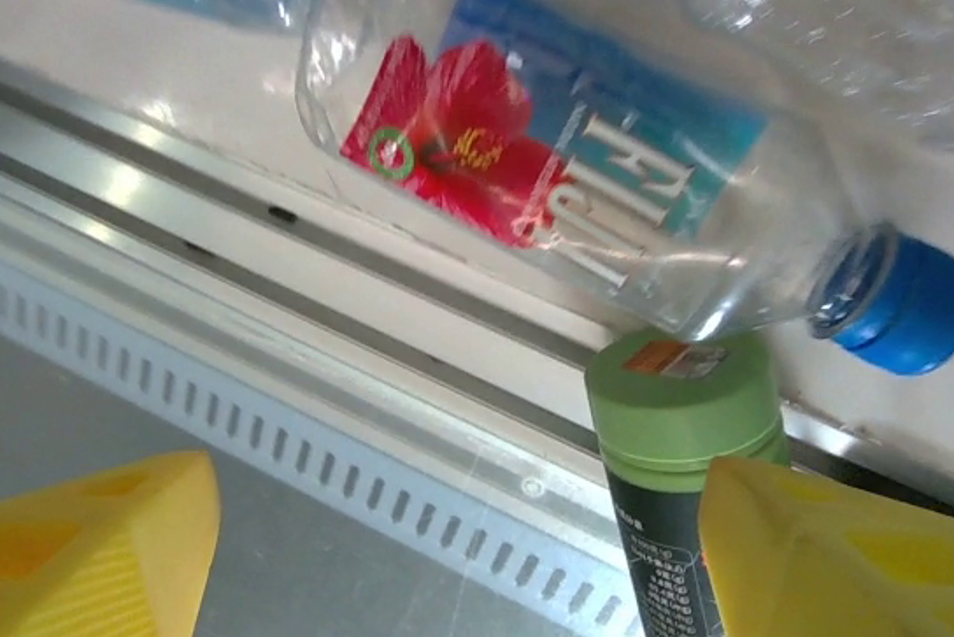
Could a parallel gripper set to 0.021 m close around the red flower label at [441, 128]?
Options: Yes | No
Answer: No
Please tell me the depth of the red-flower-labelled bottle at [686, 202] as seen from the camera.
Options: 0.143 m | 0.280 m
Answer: 0.143 m
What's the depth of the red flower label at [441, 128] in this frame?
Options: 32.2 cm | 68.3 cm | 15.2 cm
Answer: 15.2 cm
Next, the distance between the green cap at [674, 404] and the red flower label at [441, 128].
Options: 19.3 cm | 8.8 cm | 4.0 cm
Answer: 8.8 cm
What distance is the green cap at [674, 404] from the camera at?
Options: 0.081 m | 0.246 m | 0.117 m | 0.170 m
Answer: 0.170 m
